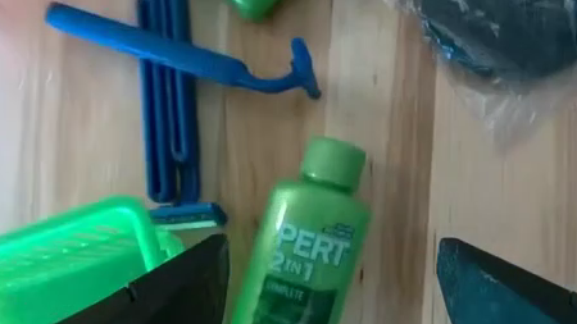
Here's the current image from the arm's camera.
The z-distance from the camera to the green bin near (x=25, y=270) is 0.153 m.
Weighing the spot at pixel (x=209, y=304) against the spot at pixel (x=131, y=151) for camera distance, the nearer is the spot at pixel (x=209, y=304).
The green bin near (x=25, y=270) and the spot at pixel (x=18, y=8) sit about 0.119 m from each other.
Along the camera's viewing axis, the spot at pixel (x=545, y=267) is 0.158 m out.
